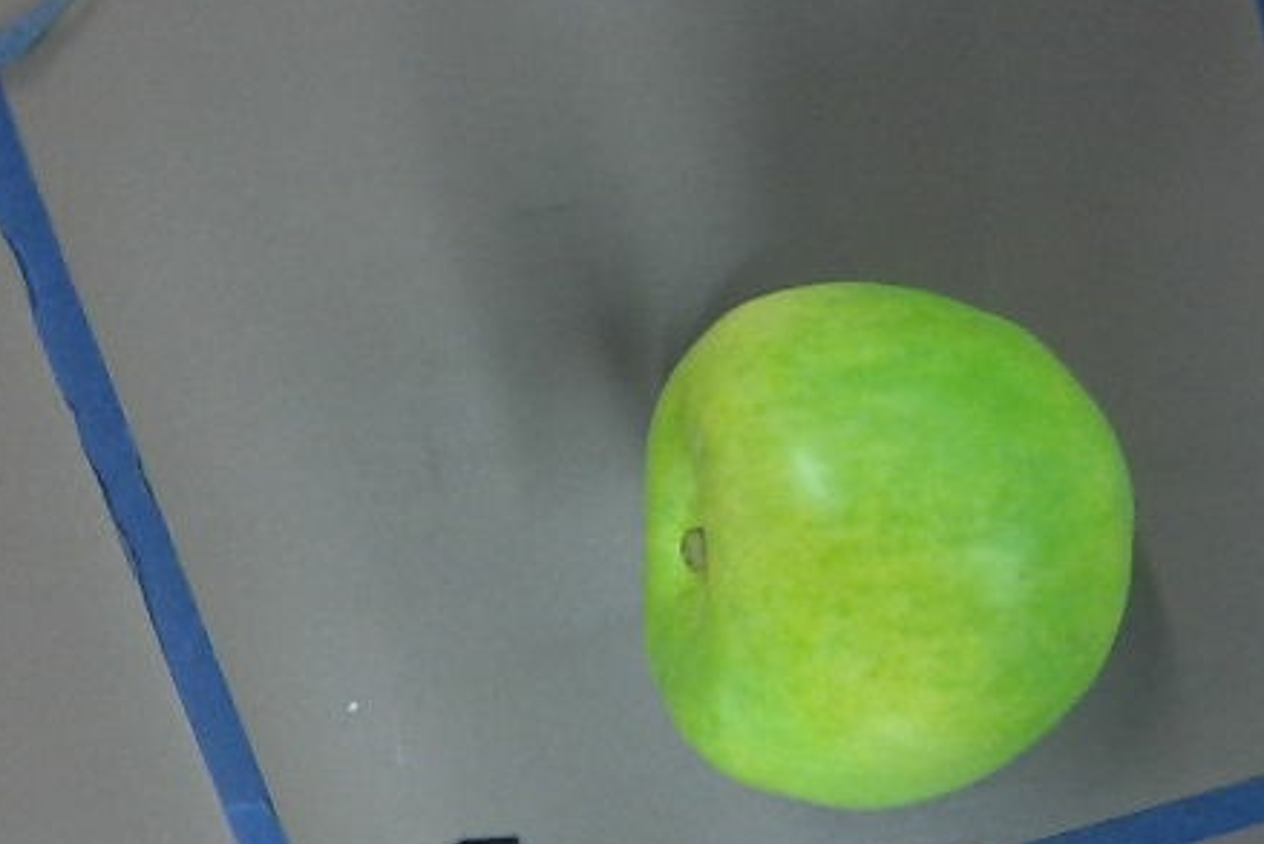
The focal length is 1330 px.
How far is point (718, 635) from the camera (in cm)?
19.0
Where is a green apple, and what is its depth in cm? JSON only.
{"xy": [891, 491], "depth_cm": 18.2}
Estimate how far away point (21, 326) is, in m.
0.250
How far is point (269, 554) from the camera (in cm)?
25.7
